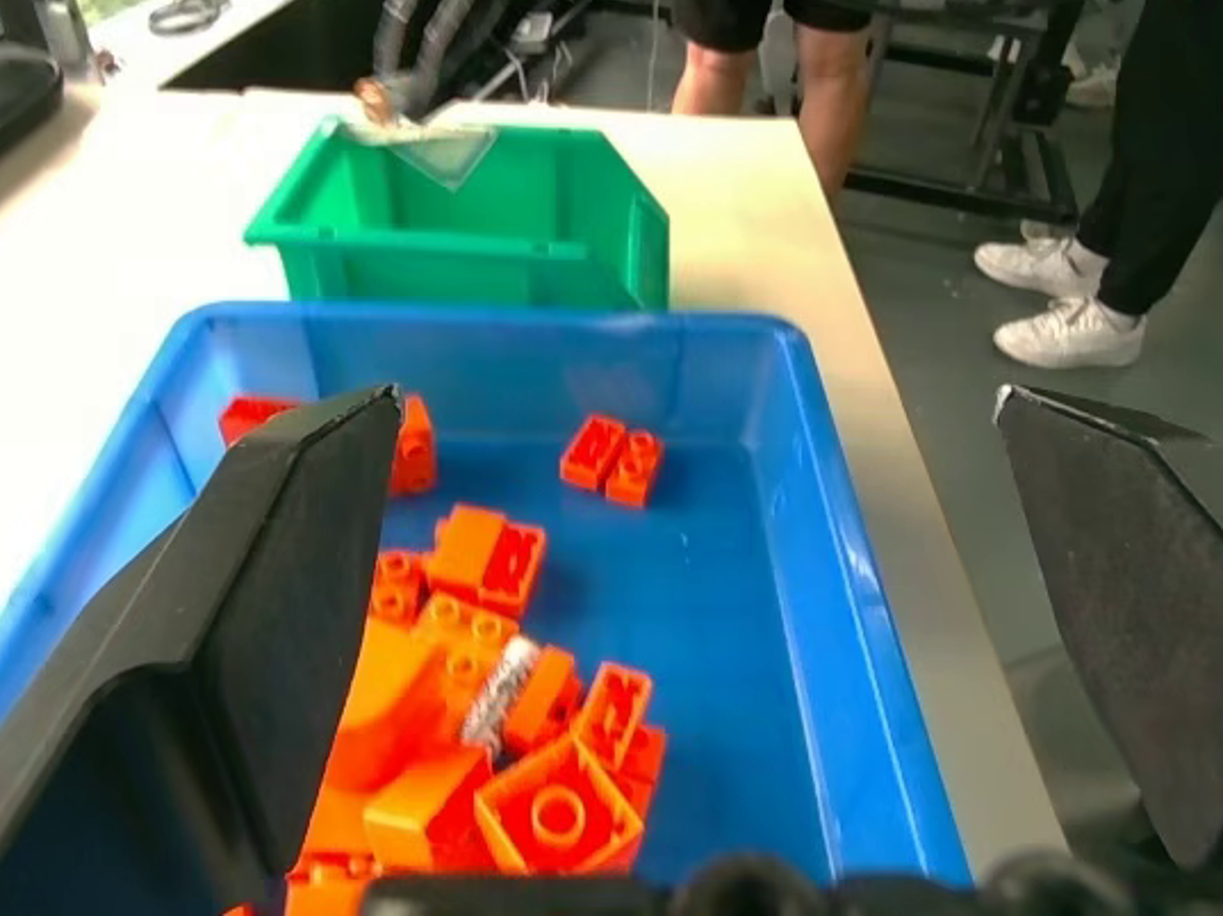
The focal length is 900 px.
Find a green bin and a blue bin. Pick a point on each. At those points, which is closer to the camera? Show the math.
Green bin: at (545, 219), depth: about 45.0 cm
Blue bin: at (736, 586), depth: about 30.4 cm
Depths: 30.4 < 45.0
Closer: blue bin
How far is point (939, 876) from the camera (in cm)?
18.3
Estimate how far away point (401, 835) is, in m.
0.21
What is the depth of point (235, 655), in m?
0.06
